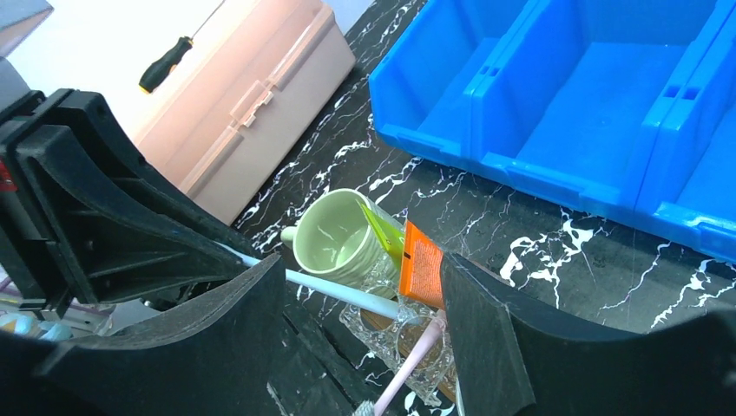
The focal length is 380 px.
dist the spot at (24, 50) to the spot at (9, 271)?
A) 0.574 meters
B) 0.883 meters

A

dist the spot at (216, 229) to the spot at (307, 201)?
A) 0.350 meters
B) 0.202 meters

A

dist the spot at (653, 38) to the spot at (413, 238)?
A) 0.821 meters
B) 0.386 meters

B

